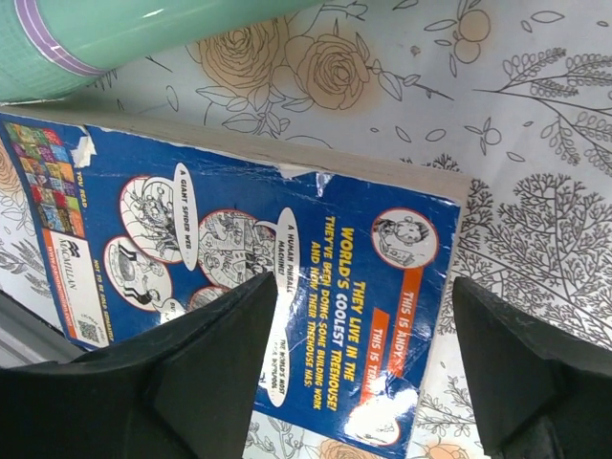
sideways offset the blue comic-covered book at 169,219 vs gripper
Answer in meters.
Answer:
left 0.078 m
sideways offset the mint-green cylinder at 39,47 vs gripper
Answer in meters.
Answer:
left 0.112 m
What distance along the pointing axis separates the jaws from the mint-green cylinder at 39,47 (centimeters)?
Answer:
6.0 cm
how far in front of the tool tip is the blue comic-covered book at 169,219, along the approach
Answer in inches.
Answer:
1.3 in
